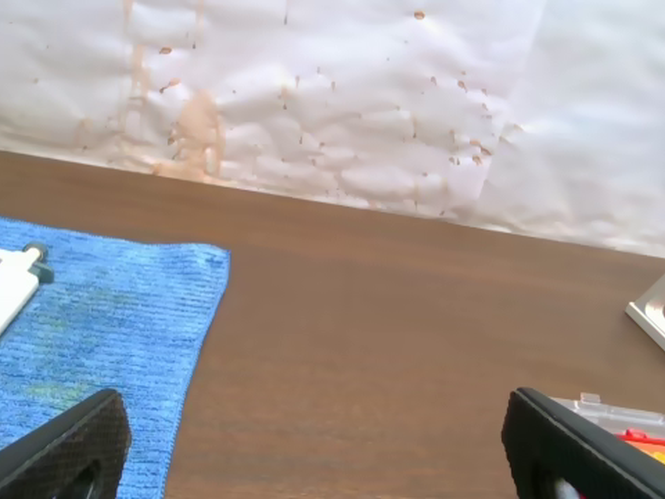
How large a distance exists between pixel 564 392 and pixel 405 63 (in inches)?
15.76

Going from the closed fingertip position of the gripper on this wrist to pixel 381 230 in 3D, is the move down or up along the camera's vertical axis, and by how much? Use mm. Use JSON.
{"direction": "up", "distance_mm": 60}

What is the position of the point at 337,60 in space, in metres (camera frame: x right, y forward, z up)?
(0.005, 0.547, 0.230)

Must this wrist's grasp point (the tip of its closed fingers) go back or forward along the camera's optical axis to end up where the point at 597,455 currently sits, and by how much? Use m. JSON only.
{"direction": "back", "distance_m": 0.029}

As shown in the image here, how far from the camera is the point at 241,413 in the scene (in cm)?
29.5

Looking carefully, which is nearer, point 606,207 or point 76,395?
point 76,395

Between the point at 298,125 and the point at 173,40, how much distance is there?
179mm

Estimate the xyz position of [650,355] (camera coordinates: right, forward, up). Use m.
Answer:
(0.317, 0.465, -0.106)

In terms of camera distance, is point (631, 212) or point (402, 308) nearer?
point (402, 308)

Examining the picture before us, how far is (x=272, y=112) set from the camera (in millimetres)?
570

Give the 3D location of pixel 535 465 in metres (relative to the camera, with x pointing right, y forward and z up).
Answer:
(0.035, 0.080, -0.037)

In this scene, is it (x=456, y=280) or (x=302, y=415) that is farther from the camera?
(x=456, y=280)

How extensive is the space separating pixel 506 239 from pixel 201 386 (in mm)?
487

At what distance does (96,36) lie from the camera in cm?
51.5

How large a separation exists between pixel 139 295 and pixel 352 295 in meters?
0.197

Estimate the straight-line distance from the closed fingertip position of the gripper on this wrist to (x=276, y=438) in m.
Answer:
0.210

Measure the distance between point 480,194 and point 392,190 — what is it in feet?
0.403

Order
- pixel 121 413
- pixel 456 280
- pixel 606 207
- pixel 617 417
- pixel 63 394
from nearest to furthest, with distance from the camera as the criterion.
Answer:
pixel 121 413
pixel 63 394
pixel 617 417
pixel 456 280
pixel 606 207

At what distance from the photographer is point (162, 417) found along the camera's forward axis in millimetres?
277

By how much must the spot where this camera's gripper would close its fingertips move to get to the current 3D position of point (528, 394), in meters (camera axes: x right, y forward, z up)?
(0.044, -0.007, 0.008)

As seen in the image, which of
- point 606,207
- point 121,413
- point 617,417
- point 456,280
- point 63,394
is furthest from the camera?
point 606,207

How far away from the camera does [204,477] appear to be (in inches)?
9.94

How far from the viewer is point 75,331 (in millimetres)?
320

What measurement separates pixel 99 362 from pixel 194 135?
0.357 metres

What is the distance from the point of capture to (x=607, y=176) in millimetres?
642

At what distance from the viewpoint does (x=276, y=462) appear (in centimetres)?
27.1

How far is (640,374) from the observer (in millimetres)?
433
